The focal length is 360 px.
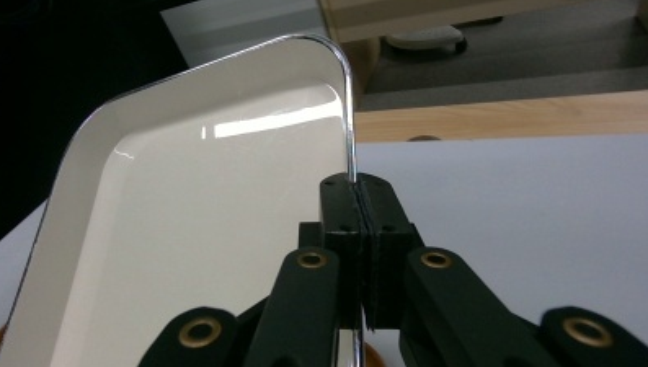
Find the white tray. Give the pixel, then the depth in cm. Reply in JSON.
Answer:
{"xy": [188, 206], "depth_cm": 20.2}

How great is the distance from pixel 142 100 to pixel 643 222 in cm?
34.6

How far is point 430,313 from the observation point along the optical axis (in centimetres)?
6.0

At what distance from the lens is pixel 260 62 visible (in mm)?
192

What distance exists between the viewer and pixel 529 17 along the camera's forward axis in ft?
5.77

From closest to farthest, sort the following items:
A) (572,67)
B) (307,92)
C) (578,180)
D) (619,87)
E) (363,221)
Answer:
(363,221) → (307,92) → (578,180) → (619,87) → (572,67)

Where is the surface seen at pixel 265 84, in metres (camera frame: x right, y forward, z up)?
(-0.033, 0.201, 0.057)

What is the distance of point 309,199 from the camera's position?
0.17 m

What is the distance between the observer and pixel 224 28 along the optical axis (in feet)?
4.84

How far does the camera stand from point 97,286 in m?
0.21

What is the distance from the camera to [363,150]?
396 mm

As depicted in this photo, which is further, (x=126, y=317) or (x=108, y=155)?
(x=108, y=155)

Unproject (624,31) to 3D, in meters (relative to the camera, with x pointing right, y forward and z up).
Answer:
(1.225, 1.442, 0.620)

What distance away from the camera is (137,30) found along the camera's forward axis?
50.54 inches

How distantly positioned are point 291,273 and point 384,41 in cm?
205.3

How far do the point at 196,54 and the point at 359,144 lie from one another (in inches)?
57.64

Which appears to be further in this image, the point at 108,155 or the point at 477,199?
the point at 477,199
